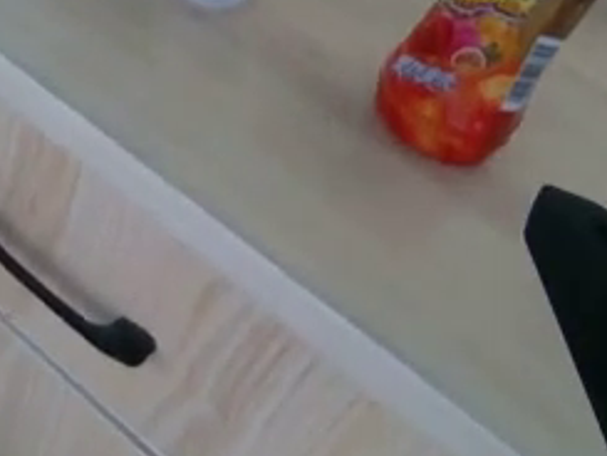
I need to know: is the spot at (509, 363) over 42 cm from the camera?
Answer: no
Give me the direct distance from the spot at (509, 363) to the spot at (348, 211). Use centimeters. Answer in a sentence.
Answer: That's roughly 8.5 cm.
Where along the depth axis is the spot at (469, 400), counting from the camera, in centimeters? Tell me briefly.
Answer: About 30.1 cm.
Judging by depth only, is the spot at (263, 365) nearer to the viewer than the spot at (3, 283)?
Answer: yes
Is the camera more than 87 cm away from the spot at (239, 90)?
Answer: no
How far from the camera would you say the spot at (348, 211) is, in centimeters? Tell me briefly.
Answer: Depth: 34.2 cm.
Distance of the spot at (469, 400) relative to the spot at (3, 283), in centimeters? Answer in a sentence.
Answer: That's roughly 23.7 cm.
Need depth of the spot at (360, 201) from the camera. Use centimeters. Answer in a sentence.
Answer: The spot at (360, 201) sits about 35.0 cm away.
